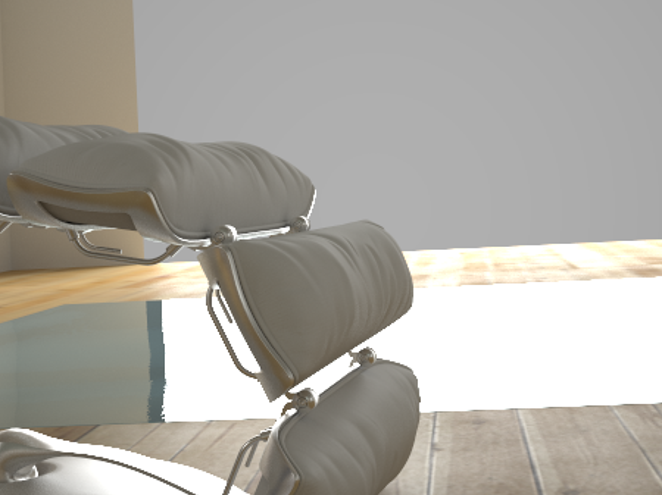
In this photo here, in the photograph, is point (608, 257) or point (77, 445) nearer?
point (77, 445)

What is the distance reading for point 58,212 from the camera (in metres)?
1.07

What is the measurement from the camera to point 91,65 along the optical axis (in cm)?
712

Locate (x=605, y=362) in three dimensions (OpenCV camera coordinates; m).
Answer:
(0.50, 0.21, 2.39)

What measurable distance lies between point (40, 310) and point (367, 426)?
3211 millimetres

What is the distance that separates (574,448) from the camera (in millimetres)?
1641

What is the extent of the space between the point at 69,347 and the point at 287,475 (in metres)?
2.21

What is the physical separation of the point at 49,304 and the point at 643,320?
2.26m

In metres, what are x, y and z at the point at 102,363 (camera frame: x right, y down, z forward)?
(-0.48, 0.24, 2.78)

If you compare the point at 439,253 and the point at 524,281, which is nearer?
the point at 524,281

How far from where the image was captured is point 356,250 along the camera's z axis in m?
1.27

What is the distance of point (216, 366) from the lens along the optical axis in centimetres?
263

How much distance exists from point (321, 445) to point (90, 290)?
4.21m

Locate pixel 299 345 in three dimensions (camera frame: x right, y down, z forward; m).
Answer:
(-0.02, 0.08, 1.01)

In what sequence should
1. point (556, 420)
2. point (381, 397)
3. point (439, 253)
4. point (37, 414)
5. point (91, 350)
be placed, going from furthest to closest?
point (439, 253)
point (91, 350)
point (37, 414)
point (556, 420)
point (381, 397)

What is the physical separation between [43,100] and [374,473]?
20.6 feet

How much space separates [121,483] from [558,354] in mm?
1364

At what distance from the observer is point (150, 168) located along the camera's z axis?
1.04m

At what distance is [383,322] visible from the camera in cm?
135

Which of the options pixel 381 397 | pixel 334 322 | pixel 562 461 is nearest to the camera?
pixel 334 322

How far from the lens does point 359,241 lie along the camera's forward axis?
1307mm

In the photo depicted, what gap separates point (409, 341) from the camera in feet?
9.44

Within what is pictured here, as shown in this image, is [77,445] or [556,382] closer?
[77,445]
